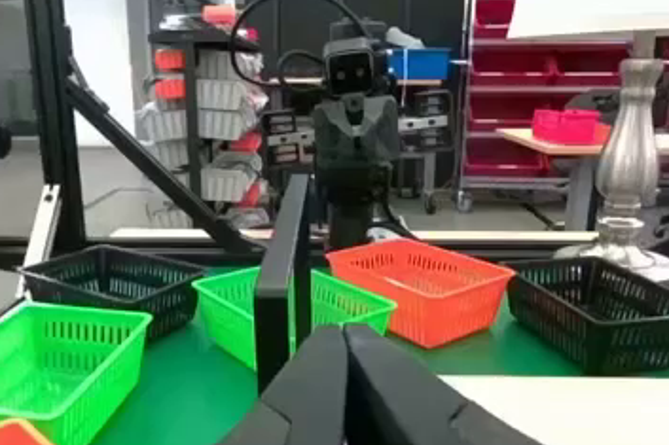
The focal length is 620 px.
1. am i left of the black basket located at (x=620, y=322)
Yes or no?
yes
2. left or right of the gripper, the green basket located at (x=46, y=368)?
left
3. How far does the TCP still need to travel forward to reach the level of the green basket located at (x=46, y=368)?
333 mm
4. How far must the end effector move forward until its tips are level with the black basket located at (x=620, y=322)?
318 mm
5. you need to point at the green basket located at (x=46, y=368) - up or down in your camera picture?
down
